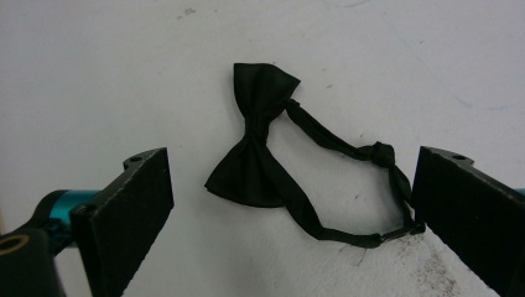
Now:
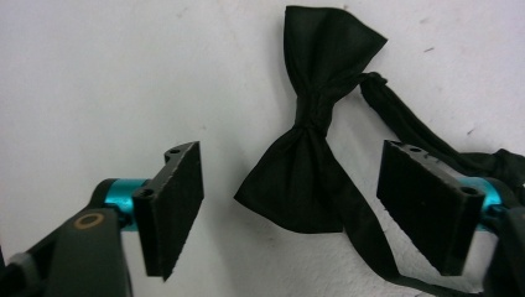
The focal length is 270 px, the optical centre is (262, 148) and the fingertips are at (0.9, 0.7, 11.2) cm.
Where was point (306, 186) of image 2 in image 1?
[254, 175]
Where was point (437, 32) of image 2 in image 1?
[333, 76]
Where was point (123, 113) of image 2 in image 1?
[118, 140]
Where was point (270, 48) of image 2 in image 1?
[225, 91]
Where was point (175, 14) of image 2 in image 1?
[156, 72]
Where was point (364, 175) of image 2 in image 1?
[296, 167]
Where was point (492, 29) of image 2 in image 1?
[365, 72]
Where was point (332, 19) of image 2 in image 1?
[264, 70]
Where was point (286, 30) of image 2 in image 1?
[235, 78]
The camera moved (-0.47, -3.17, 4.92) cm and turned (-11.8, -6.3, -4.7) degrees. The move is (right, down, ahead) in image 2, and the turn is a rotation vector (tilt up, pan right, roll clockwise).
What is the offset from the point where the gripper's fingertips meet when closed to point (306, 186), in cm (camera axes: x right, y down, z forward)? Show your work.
Match in image 1: (254, 175)
Lens distortion: small
With the camera's turn undone = (254, 175) rotated by (11.8, 6.3, 4.7) degrees = (284, 120)
Disparity in y = 120 - 186 = -66 px
Pixels from centre = 120 - 148 = -28 px
Depth = (focal length * move down - pixels from centre * move ahead) / disparity = (270 * (-3.17) - (-28) * 4.92) / (-66) = (-855.9 - (-137.76)) / (-66) = -718.14 / (-66) = 10.9 cm
Right of the camera = (x - centre x) * depth / focal length = (306 - 262) * 10.9 / 270 = 1.8 cm
Down from the camera = (y - centre y) * depth / focal length = (186 - 148) * 10.9 / 270 = 1.5 cm
From the fingertips = (right, down, depth) - fingertips = (1.8, 1.5, 10.9) - (0.9, 0.7, 11.2) = (0.9, 0.8, -0.3) cm
Is that point where the fingertips would close? yes
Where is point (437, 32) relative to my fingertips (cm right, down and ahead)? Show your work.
Match in image 1: (333, 76)
Lens distortion: small
With the camera's turn undone = (333, 76) rotated by (11.8, 6.3, 4.7) degrees = (382, 16)
Disparity in x = 382 - 437 = -55 px
Pixels from centre = 382 - 262 = 120 px
Depth = (focal length * move right - pixels from centre * move ahead) / disparity = (270 * (-0.47) - 120 * 4.92) / (-55) = (-126.9 - 590.4) / (-55) = -717.3 / (-55) = 13.0 cm
Right of the camera = (x - centre x) * depth / focal length = (437 - 262) * 13.0 / 270 = 8.4 cm
Down from the camera = (y - centre y) * depth / focal length = (32 - 148) * 13.0 / 270 = -5.6 cm
From the fingertips = (right, down, depth) - fingertips = (8.4, -5.6, 13.0) - (0.9, 0.7, 11.2) = (7.5, -6.3, 1.8) cm
Is that point where the fingertips would close? no
